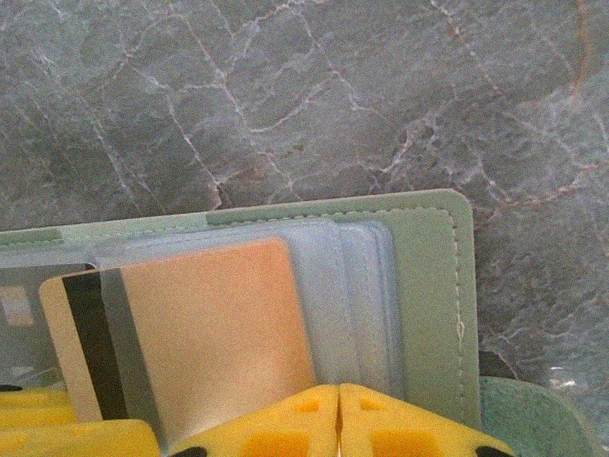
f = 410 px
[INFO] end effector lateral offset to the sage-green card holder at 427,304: Right 18 mm
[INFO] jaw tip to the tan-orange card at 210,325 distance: 34 mm
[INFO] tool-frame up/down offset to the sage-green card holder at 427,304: Up 25 mm
